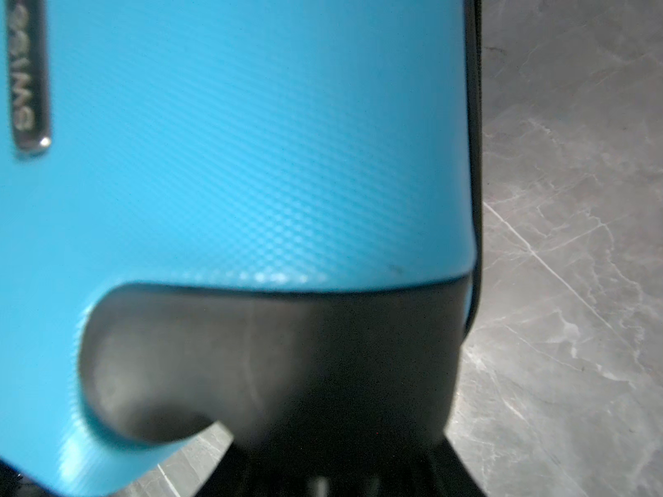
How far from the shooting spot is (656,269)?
200mm

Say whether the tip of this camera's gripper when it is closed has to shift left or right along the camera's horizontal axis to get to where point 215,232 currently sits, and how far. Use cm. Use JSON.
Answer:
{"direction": "left", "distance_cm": 2.0}

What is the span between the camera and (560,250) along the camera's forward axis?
0.715 ft

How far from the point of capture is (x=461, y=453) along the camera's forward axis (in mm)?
257

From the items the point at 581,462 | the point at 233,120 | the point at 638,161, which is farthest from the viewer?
the point at 581,462

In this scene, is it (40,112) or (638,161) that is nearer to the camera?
(40,112)

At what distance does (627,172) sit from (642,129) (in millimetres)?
29

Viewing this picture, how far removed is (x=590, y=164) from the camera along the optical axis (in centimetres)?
20.6

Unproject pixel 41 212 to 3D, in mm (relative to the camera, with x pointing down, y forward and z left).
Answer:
(-7, 61, 63)

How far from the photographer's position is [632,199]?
200mm

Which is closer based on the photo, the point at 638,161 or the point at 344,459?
the point at 344,459

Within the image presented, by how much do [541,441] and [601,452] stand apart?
4.0 cm

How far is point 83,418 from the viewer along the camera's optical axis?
6.5cm

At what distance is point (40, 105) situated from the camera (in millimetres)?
60

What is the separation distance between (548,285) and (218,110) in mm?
264

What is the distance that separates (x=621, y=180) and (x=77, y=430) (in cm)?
31.5

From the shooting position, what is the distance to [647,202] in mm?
198

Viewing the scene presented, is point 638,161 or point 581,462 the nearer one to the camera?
point 638,161

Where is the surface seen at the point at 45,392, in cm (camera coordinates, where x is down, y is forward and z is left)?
(3.1, 6.5, 6.6)

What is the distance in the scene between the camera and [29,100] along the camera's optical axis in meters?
0.06

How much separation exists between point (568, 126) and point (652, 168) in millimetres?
59

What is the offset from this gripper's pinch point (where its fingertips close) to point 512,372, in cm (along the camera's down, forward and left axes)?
(5.0, 14.2, -15.3)

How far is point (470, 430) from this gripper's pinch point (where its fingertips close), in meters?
0.23

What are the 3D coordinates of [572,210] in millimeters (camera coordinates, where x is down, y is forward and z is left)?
(-28, 213, -185)

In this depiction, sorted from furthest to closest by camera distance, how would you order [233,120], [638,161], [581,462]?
[581,462], [638,161], [233,120]

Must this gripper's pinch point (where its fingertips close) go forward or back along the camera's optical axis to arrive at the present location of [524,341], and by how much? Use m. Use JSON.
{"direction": "forward", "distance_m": 0.137}

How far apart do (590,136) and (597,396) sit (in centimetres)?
18.8
